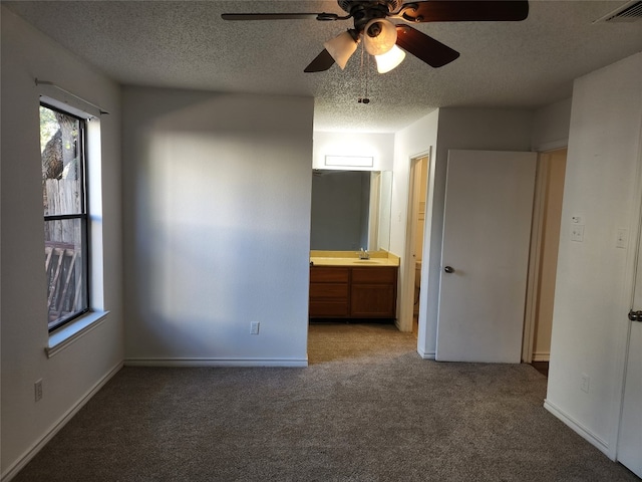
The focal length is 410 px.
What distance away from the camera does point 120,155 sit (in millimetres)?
3215

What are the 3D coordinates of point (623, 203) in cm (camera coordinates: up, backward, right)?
(21, -231, 172)

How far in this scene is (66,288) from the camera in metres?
2.71

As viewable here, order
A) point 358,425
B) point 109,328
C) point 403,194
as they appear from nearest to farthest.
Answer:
point 358,425 < point 109,328 < point 403,194

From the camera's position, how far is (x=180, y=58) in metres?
2.50

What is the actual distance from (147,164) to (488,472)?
10.3 feet

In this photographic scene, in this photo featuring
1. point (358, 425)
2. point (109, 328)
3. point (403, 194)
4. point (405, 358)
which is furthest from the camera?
point (403, 194)

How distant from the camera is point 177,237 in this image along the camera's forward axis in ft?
11.0

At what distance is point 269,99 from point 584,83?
7.34 ft

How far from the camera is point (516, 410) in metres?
2.87

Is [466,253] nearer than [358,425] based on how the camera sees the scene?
No

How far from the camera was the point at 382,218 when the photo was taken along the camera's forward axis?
5211 millimetres

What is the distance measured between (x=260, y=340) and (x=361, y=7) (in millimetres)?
2743

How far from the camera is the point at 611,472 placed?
7.27 feet

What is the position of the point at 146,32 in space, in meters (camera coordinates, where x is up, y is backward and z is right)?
(1.10, -2.14, -0.92)

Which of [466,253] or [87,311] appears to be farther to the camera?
[466,253]

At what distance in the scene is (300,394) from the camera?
3008mm

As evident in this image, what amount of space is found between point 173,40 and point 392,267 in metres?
3.32

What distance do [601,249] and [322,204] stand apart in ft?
10.5

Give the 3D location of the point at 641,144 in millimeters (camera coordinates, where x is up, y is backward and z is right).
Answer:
(526, -2207, 1741)

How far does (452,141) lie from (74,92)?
2.90 metres

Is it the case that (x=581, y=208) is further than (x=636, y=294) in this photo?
Yes

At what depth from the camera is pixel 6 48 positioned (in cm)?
193
